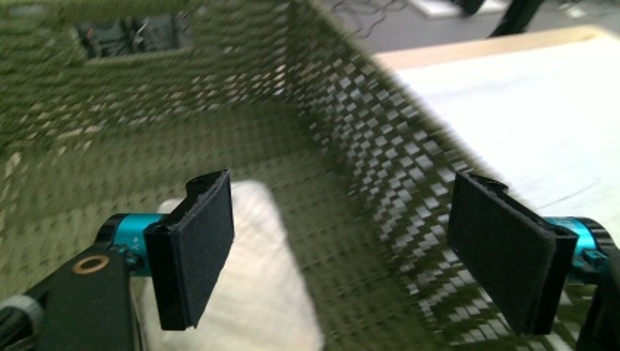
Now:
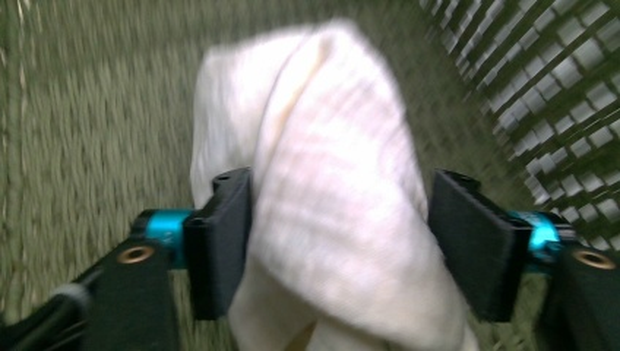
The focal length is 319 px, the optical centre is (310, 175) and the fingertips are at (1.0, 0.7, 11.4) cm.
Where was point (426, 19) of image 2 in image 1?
[326, 165]
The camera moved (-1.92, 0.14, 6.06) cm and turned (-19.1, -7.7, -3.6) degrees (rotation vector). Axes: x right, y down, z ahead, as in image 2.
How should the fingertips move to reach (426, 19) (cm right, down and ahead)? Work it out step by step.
Same point in image 1: (326, 165)
Lens distortion: small
Without the rotation = (326, 165) rotated by (19.1, 7.7, 3.6) degrees = (377, 55)
Parallax in x = 377 - 426 = -49 px
Pixels from centre = 377 - 310 = 67 px
Depth = (focal length * move right - pixels from centre * move ahead) / parallax = (319 * (-1.92) - 67 * 6.06) / (-49) = (-612.48 - 406.02) / (-49) = -1018.5 / (-49) = 20.8 cm
Right of the camera = (x - centre x) * depth / focal length = (426 - 310) * 20.8 / 319 = 7.6 cm
Down from the camera = (y - centre y) * depth / focal length = (19 - 175) * 20.8 / 319 = -10.2 cm
Offset = (right, down, depth) - fingertips = (7.6, -10.2, 20.8) - (1.0, 0.7, 11.4) = (6.6, -10.9, 9.4) cm
Between the fingers? no
